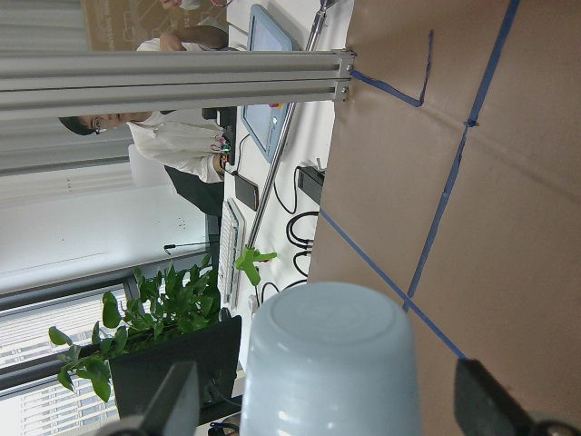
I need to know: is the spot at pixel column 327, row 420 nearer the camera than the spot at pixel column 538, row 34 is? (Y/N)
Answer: Y
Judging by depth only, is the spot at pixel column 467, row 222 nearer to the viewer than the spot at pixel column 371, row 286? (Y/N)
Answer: Y
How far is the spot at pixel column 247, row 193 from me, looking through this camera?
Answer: I'd say 121.4 centimeters.
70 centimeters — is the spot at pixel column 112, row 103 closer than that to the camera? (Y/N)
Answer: Y
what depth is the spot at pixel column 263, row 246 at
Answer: 119.5 centimeters.
